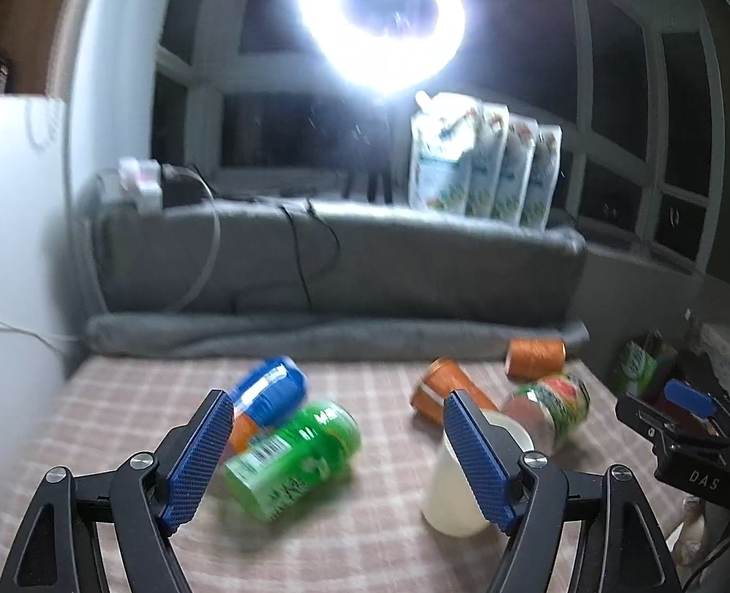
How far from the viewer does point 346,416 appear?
0.886ft

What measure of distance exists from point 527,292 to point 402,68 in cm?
41.5

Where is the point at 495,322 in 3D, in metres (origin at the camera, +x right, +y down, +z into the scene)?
(0.218, 0.041, 0.518)

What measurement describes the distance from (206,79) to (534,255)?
1095 millimetres

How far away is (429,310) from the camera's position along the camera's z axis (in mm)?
486

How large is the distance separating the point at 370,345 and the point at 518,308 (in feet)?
0.878

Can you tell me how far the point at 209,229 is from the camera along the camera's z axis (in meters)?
0.385

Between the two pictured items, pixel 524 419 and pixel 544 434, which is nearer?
pixel 544 434

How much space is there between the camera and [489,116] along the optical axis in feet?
1.634

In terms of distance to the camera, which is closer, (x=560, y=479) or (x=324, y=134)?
(x=560, y=479)

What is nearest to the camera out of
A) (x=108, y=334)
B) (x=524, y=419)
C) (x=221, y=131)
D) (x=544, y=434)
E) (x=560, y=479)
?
(x=560, y=479)

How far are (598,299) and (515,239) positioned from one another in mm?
274

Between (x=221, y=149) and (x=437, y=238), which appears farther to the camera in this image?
(x=221, y=149)

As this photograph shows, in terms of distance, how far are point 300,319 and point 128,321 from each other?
0.811 feet

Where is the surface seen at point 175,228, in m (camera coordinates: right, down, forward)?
(-0.247, -0.093, 0.376)

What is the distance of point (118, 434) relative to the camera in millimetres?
251

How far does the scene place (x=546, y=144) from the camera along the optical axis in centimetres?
53.6

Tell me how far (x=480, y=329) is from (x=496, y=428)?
1.315 ft

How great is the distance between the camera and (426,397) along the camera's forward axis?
332mm

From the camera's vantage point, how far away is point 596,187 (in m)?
1.272

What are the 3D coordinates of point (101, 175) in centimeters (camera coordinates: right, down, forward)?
(-44.2, -21.3, 39.8)

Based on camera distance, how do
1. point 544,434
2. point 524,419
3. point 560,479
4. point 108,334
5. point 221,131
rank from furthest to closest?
1. point 221,131
2. point 108,334
3. point 524,419
4. point 544,434
5. point 560,479

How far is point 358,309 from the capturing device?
466 millimetres
